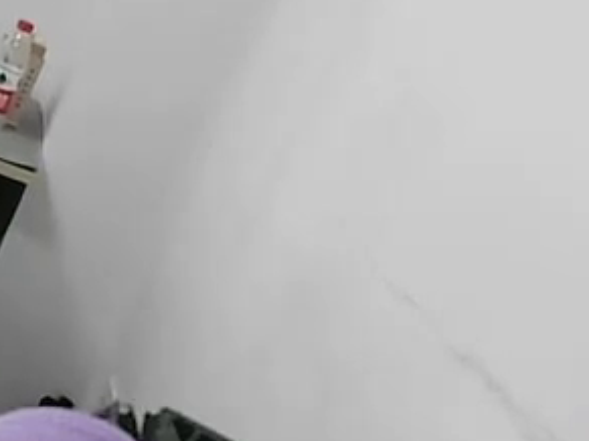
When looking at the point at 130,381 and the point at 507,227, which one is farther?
the point at 130,381

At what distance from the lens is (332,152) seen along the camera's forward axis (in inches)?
49.17

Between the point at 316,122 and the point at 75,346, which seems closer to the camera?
the point at 316,122

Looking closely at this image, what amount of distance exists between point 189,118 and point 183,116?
0.117 ft

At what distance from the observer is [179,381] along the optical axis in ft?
4.737

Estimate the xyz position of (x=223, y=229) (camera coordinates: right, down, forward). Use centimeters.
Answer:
(-11.7, 1.5, 150.7)

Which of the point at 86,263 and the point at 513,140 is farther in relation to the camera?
the point at 86,263

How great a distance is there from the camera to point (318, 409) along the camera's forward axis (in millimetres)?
1036

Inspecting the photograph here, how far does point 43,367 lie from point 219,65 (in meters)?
0.832

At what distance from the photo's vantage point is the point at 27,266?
2.110m

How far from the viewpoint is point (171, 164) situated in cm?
192.1

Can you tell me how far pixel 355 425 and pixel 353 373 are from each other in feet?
0.204

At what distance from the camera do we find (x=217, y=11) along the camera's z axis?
6.324ft

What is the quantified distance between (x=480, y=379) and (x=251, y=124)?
83.5 centimetres

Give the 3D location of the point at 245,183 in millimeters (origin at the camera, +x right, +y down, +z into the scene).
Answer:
(-79, -61, 1485)

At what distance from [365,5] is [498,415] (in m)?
0.720

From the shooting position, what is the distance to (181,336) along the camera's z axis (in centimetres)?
151.5

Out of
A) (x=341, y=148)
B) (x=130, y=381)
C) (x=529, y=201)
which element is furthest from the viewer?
(x=130, y=381)

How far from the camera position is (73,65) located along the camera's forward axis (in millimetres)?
2075

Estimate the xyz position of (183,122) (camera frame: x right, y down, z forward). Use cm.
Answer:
(-23.5, -20.8, 193.6)

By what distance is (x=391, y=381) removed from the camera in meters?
0.934

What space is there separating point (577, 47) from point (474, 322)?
0.268m

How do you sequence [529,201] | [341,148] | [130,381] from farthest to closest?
[130,381]
[341,148]
[529,201]
